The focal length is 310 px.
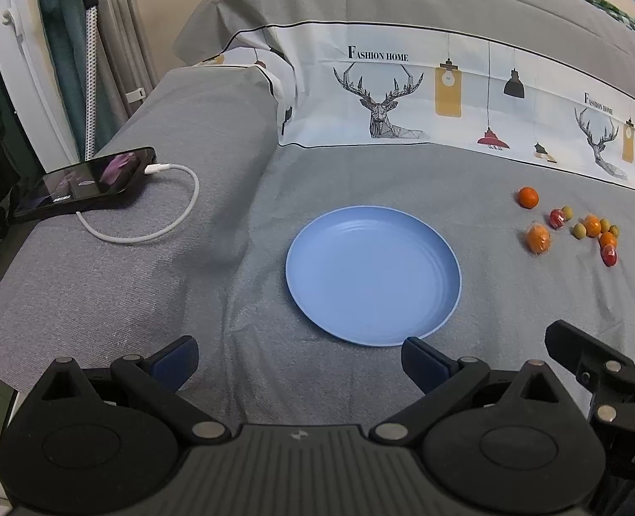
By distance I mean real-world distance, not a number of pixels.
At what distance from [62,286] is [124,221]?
2.82 inches

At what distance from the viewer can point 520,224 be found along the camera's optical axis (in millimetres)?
412

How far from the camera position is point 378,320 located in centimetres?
31.6

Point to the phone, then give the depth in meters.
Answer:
(84,181), 0.221 meters

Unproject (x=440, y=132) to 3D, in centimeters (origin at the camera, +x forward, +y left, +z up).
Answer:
(58.7, -26.3, 26.5)

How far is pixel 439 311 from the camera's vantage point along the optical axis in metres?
0.31

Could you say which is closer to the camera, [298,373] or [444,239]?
[298,373]

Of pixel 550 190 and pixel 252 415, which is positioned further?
pixel 550 190

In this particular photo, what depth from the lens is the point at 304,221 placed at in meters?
0.42

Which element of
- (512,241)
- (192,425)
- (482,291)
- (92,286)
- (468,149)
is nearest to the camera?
(192,425)

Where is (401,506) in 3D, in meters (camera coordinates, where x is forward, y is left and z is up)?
(0.038, -0.015, -0.041)

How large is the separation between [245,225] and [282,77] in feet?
1.10

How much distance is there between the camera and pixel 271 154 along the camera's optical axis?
0.49m

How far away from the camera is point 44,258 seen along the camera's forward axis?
17.8cm

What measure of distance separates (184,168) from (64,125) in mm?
821

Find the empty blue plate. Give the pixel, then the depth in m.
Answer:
[373,277], 0.353 m

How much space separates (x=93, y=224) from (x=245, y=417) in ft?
0.67

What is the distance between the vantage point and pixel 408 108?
0.59 meters

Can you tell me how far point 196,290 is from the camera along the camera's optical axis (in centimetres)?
25.8
